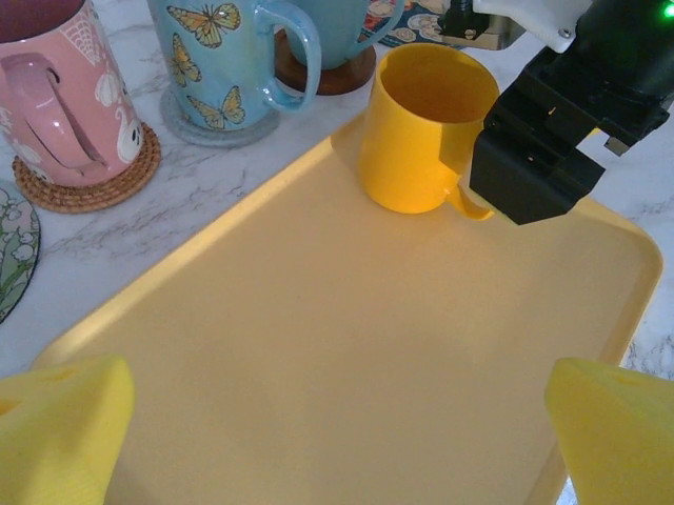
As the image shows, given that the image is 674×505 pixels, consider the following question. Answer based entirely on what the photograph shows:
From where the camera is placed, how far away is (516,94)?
20.3 cm

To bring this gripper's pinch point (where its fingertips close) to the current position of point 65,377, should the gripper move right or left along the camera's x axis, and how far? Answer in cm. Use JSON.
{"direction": "left", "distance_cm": 5.4}

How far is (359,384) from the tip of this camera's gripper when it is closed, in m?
0.167

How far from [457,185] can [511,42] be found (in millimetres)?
99

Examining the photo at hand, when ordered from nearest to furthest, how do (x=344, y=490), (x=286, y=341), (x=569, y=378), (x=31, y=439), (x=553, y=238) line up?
(x=31, y=439), (x=569, y=378), (x=344, y=490), (x=286, y=341), (x=553, y=238)

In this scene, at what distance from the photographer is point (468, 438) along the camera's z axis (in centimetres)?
24.2

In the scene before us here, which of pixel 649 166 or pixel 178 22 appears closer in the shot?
pixel 178 22

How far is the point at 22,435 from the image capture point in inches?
2.54

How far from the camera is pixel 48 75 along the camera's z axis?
0.216 metres

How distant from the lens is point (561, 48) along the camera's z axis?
0.620ft

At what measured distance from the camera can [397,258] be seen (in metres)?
0.303

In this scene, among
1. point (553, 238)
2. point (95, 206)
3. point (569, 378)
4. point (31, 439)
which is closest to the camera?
point (31, 439)

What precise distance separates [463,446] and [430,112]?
9.23 inches

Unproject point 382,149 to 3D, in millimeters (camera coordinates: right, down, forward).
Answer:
(32, -68, 277)

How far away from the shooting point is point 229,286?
0.279 meters

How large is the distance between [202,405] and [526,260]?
24.8 cm

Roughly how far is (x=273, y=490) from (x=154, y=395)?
0.087 m

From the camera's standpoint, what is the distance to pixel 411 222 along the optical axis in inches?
12.64

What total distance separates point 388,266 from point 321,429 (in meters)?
0.119

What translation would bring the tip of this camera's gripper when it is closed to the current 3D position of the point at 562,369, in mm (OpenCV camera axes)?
(49, -3, -5)

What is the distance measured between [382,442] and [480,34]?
0.768 feet

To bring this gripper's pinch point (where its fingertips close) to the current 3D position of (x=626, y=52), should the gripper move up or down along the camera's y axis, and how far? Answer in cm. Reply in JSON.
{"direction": "up", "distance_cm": 11.4}

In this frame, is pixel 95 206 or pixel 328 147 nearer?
pixel 95 206

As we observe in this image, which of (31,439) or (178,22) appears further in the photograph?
(178,22)

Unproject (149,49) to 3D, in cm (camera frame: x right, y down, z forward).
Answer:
(-18.7, -20.1, 40.9)

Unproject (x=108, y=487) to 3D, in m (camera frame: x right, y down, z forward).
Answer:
(-0.119, 0.124, 0.214)

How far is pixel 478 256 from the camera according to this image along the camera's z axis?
0.310m
